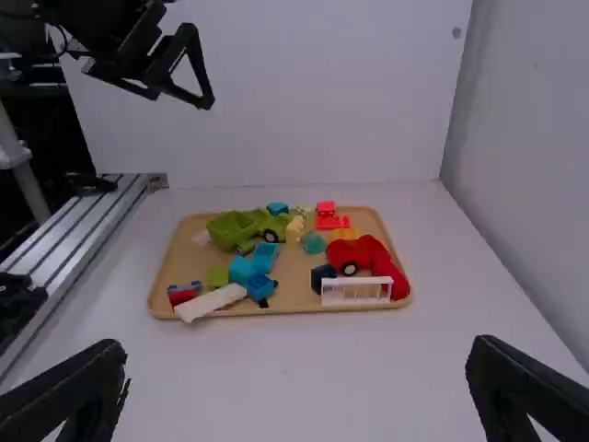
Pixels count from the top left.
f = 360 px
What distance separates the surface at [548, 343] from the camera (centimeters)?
Looks like 45.0 cm.
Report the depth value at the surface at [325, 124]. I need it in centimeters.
Maybe 76.2 cm.
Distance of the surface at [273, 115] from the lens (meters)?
That's 0.751 m.
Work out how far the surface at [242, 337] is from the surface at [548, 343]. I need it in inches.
My estimate is 15.2 in.
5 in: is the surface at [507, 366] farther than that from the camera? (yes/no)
No
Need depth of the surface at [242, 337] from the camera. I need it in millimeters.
Looks like 467 mm.
